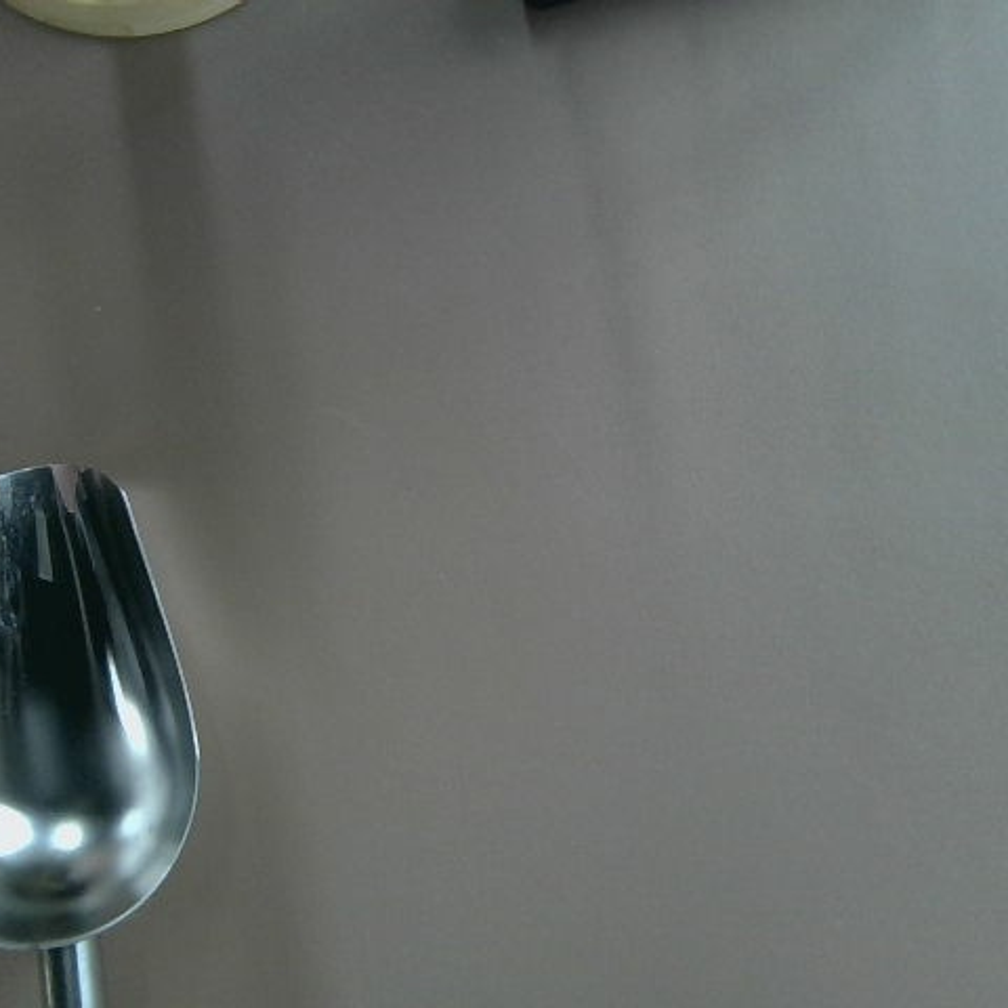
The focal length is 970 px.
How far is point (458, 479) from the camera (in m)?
0.329
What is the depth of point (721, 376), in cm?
32.6
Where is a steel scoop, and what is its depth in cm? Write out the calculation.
Location: (45, 691)
Edges: (42, 467), (42, 958)
Apparent span = 958 - 467 = 491 px
Actual span ≈ 15.1 cm
Depth = focal length × actual span / apparent span = 970 × 15.1 / 491 = 29.8 cm
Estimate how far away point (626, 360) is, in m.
0.326
